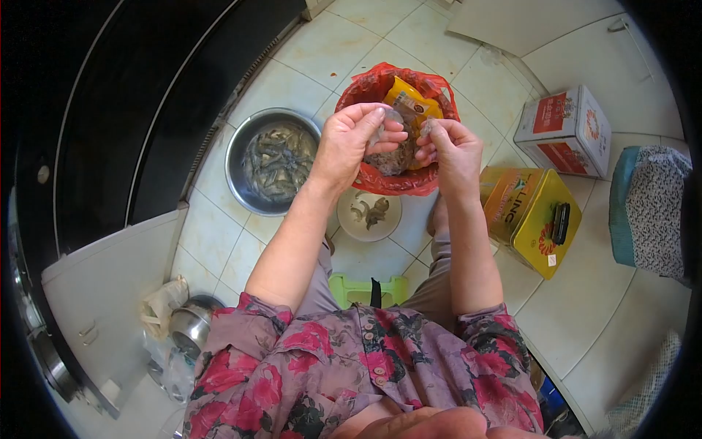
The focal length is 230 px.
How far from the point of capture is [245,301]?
0.937 ft

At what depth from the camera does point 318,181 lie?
25.7 centimetres

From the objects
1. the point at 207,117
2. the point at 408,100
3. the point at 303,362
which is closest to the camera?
the point at 303,362

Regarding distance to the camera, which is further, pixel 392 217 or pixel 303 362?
pixel 392 217

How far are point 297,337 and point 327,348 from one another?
0.045 meters

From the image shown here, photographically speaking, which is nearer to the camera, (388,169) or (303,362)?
(303,362)

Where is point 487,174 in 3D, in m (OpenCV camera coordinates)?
(0.460, -0.184, 0.663)

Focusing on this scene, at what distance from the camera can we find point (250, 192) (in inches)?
27.70

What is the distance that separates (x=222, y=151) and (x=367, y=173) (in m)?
0.617

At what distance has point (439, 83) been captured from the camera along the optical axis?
1.558ft

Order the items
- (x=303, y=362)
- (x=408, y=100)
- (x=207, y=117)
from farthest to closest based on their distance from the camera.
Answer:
(x=207, y=117)
(x=408, y=100)
(x=303, y=362)

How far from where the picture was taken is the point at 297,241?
0.924ft

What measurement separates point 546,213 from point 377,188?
0.455 m

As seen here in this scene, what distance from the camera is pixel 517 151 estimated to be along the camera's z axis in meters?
0.697

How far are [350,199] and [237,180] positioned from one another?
39.5cm

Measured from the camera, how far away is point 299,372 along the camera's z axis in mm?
219

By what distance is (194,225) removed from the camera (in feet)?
2.592

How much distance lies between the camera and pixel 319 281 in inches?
16.61

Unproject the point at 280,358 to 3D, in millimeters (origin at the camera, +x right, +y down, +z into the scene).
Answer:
(-84, 150, 218)

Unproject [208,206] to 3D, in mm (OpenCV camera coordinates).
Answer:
(-587, -89, 770)

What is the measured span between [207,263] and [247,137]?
1.889ft

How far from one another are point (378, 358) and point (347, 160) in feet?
0.807
